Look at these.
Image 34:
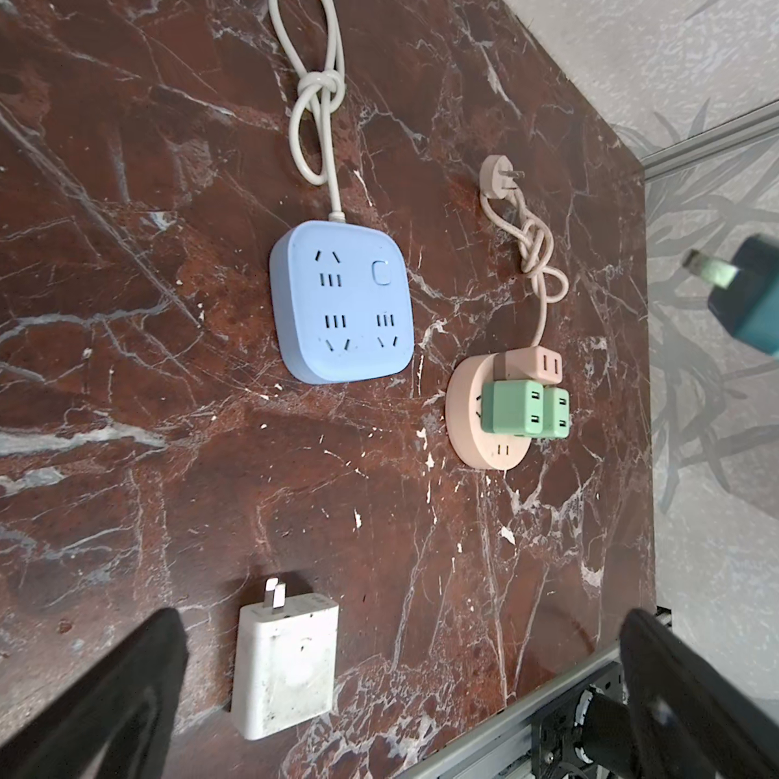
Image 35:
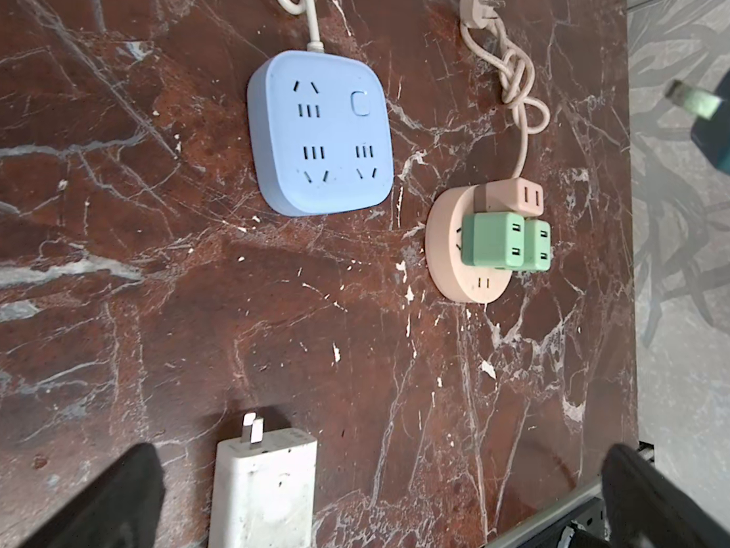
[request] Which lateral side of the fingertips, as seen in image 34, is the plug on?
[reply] right
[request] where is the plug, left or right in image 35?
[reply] right
